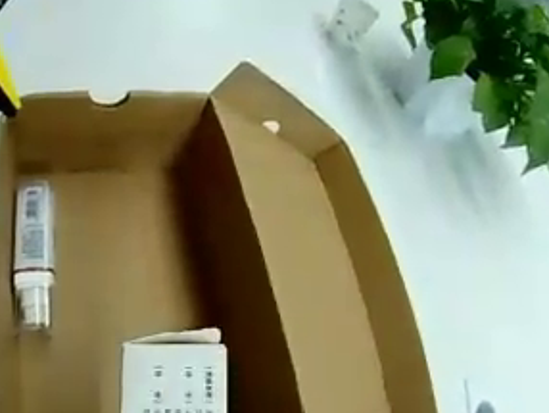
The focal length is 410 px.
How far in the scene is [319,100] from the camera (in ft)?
1.749

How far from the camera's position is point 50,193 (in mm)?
269

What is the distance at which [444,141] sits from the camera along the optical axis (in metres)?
0.644

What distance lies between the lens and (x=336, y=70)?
61.2 cm

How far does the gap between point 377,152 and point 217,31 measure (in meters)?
0.271

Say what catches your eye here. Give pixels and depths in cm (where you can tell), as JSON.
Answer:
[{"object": "small white cup", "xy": [352, 18], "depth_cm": 65.1}, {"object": "shoe box", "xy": [112, 362]}, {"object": "small white tube", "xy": [35, 254], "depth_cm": 23.4}]

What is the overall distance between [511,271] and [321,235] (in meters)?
0.385

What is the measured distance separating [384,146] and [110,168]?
1.179 feet

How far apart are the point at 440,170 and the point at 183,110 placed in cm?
42.3

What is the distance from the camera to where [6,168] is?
0.767 ft

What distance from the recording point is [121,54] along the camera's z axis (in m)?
0.437

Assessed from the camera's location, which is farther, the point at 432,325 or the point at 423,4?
the point at 423,4

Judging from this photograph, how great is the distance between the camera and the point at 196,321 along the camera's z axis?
285mm

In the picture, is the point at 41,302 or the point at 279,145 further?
the point at 279,145

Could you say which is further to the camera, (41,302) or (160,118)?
(160,118)

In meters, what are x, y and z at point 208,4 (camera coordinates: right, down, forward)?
(-0.083, -0.327, 0.592)

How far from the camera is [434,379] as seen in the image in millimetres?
362

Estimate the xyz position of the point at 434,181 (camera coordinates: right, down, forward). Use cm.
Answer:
(23.0, -4.4, 55.2)
